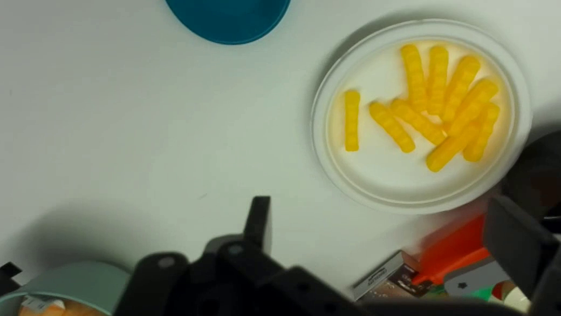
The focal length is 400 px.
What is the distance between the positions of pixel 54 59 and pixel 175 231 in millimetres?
200

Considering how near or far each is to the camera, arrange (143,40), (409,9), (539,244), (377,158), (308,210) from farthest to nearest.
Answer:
(308,210)
(377,158)
(143,40)
(409,9)
(539,244)

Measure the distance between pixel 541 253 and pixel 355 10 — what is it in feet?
0.77

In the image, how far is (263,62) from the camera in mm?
328

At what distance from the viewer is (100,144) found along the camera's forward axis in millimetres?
382

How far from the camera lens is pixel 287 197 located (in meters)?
0.40

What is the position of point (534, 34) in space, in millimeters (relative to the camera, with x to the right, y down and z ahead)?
(197, -95, 297)

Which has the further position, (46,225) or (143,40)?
(46,225)

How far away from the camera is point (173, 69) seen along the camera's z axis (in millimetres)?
338

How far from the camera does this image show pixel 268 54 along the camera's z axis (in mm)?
325

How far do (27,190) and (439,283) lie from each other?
421 mm

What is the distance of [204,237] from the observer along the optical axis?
0.43 metres

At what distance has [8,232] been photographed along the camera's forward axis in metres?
0.44

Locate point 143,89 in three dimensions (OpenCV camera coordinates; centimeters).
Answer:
(-11.8, -5.9, 35.0)

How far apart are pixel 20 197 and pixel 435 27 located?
0.43 metres

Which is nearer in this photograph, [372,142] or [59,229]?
[372,142]

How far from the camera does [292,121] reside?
1.164 ft

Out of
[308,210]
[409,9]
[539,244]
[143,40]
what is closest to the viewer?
[539,244]

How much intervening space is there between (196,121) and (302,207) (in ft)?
0.45

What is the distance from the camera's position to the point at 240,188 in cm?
39.7

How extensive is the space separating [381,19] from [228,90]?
138 mm

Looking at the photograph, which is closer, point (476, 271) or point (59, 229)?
point (476, 271)

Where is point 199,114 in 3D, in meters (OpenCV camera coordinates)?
(-0.072, -0.039, 0.358)
